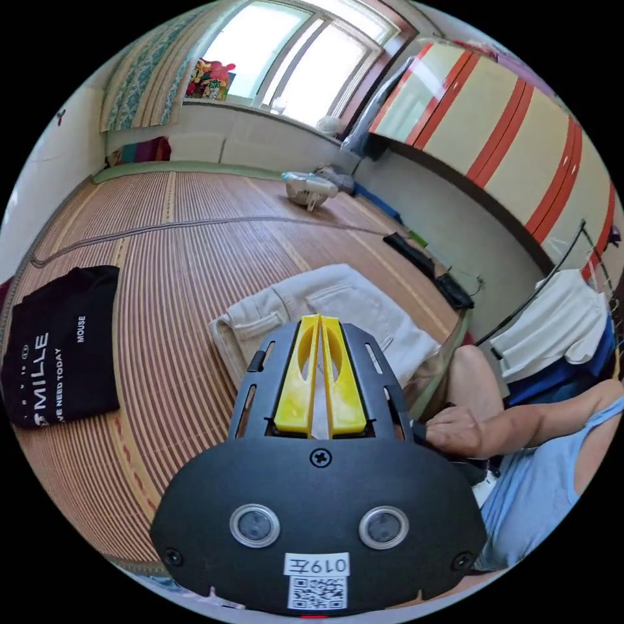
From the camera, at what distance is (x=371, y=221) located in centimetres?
149.8

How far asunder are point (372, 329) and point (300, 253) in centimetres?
39.7

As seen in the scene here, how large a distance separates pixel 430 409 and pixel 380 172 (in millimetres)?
2841

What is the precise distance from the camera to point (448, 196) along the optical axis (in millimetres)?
1604

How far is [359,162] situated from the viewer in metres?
2.101

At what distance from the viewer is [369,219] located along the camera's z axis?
5.020ft

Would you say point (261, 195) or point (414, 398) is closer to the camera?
point (414, 398)

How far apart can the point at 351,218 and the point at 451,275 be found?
1032mm

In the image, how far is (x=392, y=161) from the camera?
6.227 feet

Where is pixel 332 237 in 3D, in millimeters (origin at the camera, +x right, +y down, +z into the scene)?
(86, -408, 903)

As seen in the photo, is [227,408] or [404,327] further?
[404,327]

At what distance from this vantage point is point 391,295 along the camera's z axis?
29.79 inches

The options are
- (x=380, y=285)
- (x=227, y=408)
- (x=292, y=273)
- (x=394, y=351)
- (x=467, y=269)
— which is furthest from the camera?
(x=467, y=269)

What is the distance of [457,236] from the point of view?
1.650 meters

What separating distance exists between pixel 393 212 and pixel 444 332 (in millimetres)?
1713

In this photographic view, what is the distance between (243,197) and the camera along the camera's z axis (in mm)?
852

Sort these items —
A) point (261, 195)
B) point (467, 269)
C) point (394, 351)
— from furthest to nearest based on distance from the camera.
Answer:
point (467, 269) > point (261, 195) > point (394, 351)

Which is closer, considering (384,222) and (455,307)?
(455,307)

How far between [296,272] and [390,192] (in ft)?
7.782

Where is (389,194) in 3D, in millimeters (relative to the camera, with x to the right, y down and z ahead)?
(1002, -1654, 2047)

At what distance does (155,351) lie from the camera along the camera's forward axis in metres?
0.270

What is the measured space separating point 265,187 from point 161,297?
3.951ft

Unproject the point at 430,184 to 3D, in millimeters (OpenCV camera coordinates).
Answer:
(1468, -1674, 1702)
